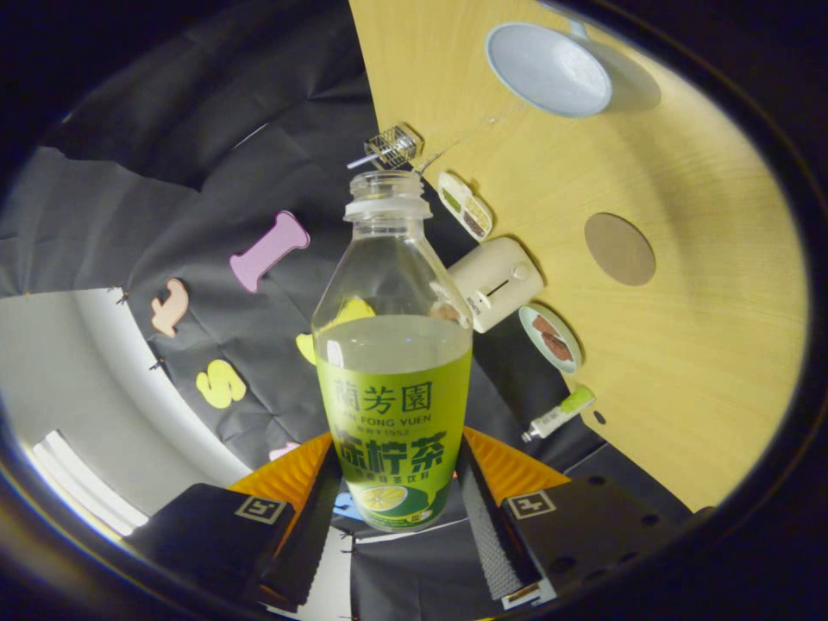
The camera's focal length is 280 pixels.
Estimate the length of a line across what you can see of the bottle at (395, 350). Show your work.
Real size ≈ 5.5 cm
Edge pixels: (316, 360), (470, 341)
Size in pixels = √((470 - 316)² + (360 - 341)²) = 155 px
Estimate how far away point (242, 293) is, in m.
0.799
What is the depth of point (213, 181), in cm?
68.0
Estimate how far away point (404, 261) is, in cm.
9.5
